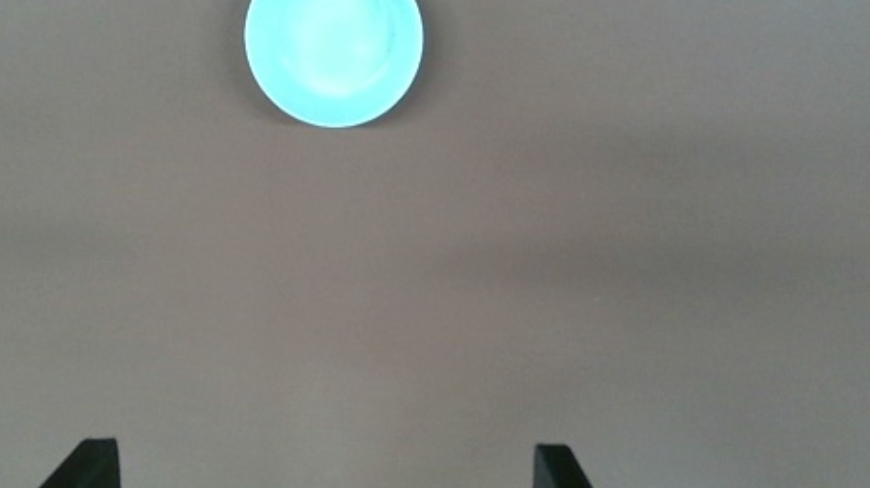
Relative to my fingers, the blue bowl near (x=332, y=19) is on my left.
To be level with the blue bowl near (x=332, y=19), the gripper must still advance 36.2cm.
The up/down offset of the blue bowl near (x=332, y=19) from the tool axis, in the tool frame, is 15.1cm up.
